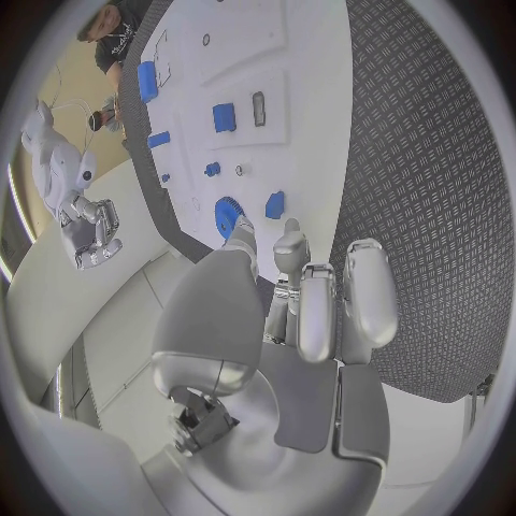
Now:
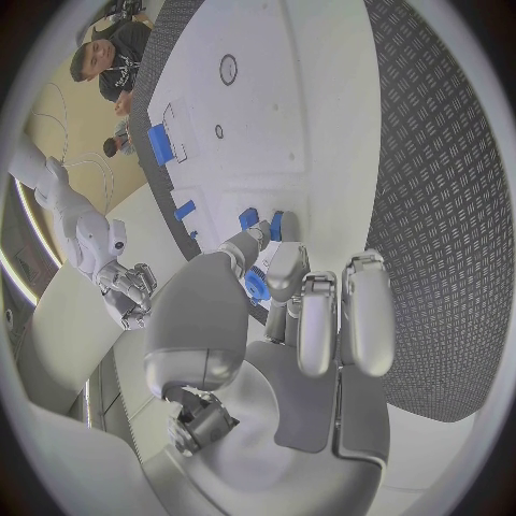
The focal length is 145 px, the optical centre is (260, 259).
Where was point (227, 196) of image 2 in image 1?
[204, 107]
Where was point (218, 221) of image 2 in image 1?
[192, 148]
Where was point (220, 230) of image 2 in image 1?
[194, 160]
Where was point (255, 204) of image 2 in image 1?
[232, 101]
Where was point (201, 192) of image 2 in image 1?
[178, 118]
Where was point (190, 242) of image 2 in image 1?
[164, 203]
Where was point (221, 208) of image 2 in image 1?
[197, 127]
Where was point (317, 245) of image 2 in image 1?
[300, 131]
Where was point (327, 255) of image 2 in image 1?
[312, 141]
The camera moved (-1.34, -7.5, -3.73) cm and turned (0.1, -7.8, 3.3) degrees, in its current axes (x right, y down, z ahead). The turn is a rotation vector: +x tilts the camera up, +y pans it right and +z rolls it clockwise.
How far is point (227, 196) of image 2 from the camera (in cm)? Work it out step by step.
Match in image 1: (204, 107)
Lens distortion: too large to triangulate
Estimated depth ≈ 17.5 cm
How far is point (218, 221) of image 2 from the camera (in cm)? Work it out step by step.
Match in image 1: (192, 148)
Lens distortion: too large to triangulate
Estimated depth ≈ 22.6 cm
